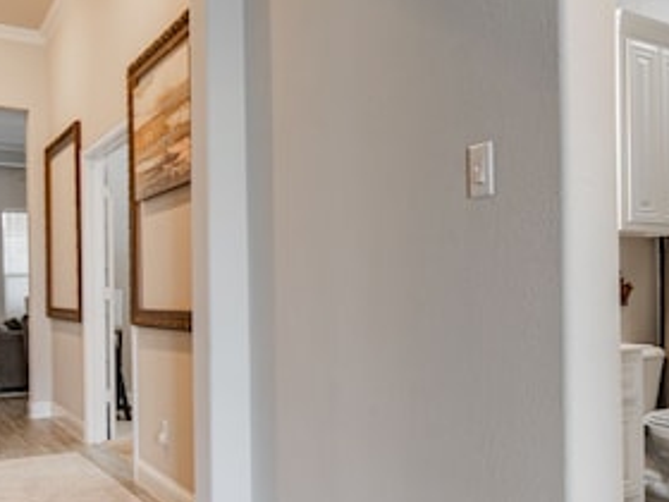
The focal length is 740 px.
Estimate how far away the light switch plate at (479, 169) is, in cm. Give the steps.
Edges: (479, 142), (481, 198)
Physical size ≈ 11.8 cm
Apparent size = √((481 - 479)² + (198 - 142)²) = 56 px
Distance = focal length × physical size / apparent size = 740 × 11.8 / 56 = 155.9 cm
